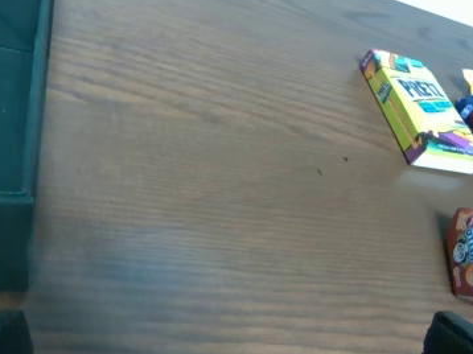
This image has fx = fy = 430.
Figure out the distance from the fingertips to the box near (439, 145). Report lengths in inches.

13.9 inches.

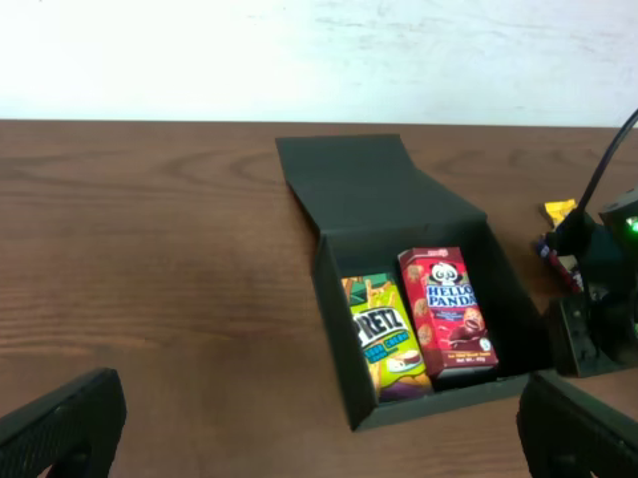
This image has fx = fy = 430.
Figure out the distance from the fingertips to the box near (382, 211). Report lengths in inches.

16.5 inches.

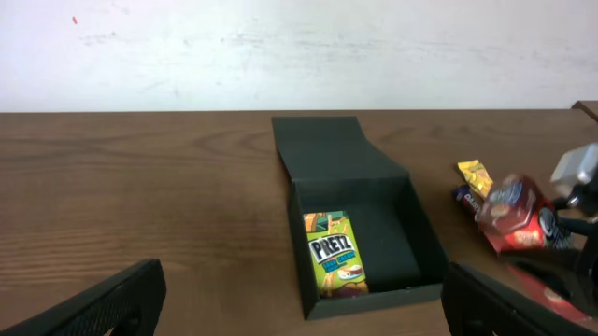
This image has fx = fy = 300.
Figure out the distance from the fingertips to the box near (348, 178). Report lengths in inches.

15.7 inches.

